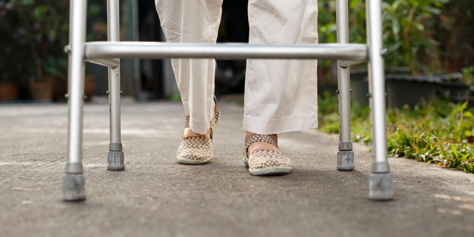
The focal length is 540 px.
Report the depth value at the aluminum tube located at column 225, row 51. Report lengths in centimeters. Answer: Approximately 90.1 centimetres
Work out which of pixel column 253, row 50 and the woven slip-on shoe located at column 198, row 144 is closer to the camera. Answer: Pixel column 253, row 50
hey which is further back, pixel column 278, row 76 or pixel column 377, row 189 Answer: Pixel column 278, row 76
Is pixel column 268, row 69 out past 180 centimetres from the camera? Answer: No
